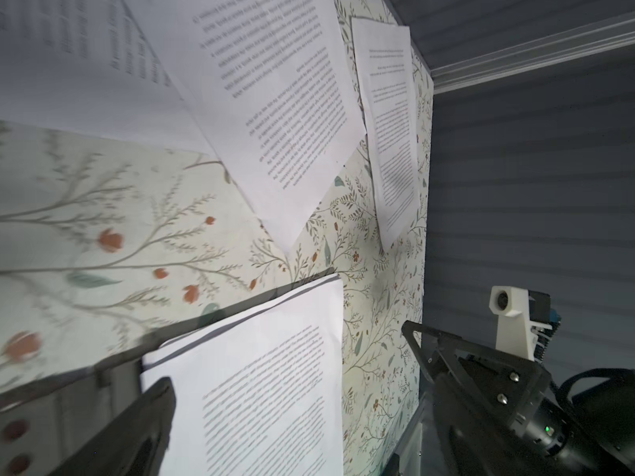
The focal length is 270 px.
Check: the point at [166, 374] nearer than 8 cm to camera? Answer yes or no.
no
How far from the camera would you say the point at [606, 210] is? A rough figure will do.
51 cm
Which is the more faraway one, the point at [351, 354] or the point at [585, 108]?
the point at [585, 108]
Which is nearer to us in this shot, the point at [7, 279] or the point at [93, 235]?
the point at [7, 279]
depth from camera for the point at [120, 180]
A rough figure will do.
14 cm
The point at [606, 210] and the point at [120, 180]: distance? A rough figure will do.
73 cm
